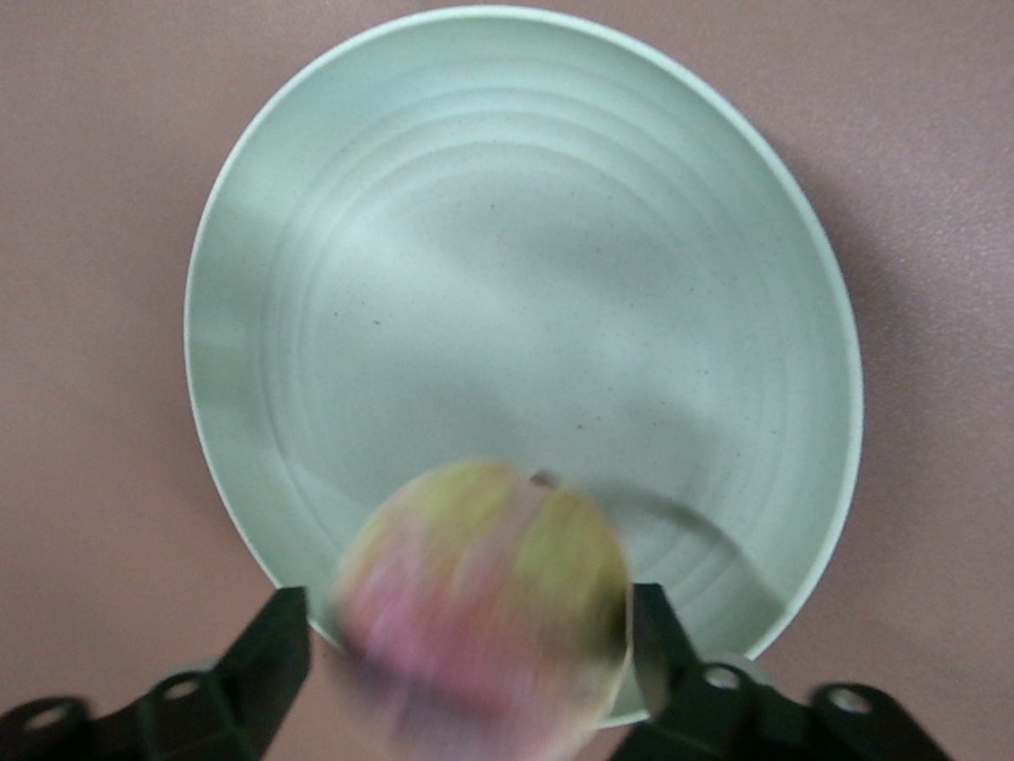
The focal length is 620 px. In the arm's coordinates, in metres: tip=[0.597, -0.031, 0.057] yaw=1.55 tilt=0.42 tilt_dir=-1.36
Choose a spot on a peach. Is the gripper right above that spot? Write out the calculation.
Peach: pixel (485, 609)
Going straight down, the gripper lands at: (470, 606)
Gap right in the image ~ 0.016 m
Gap up in the image ~ 0.017 m
Image right, in the arm's axes = (cos(yaw), sin(yaw)) = (cos(1.55), sin(1.55)) = (0.021, 1.000)
Image up, in the arm's axes = (-sin(yaw), cos(yaw)) = (-1.000, 0.021)
Move = gap right * image right + gap up * image up = 0.016 * (0.021, 1.000) + 0.017 * (-1.000, 0.021) = (-0.017, 0.016) m
Goal = tip + move = (0.597, -0.031) + (-0.017, 0.016) = (0.580, -0.015) m
Distance to move = sqrt((-0.017)**2 + 0.016**2) = 0.023 m
Lined up (within 0.02 m)? 0.023 >= 0.02, so no
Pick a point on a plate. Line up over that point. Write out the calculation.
Plate: pixel (523, 300)
Going straight down, the gripper lands at: (470, 606)
Gap right in the image ~ -0.006 m (measured parallel to the ground, though from here the point appears right of the landing spot)
Gap up in the image ~ 0.078 m
Image right, in the arm's axes = (cos(yaw), sin(yaw)) = (cos(1.55), sin(1.55)) = (0.021, 1.000)
Image up, in the arm's axes = (-sin(yaw), cos(yaw)) = (-1.000, 0.021)
Move = gap right * image right + gap up * image up = -0.006 * (0.021, 1.000) + 0.078 * (-1.000, 0.021) = (-0.078, -0.004) m
Goal = tip + move = (0.597, -0.031) + (-0.078, -0.004) = (0.519, -0.035) m
Distance to move = sqrt((-0.078)**2 + (-0.004)**2) = 0.078 m
Lined up before moving (within 0.02 m)? 0.078 >= 0.02, so no
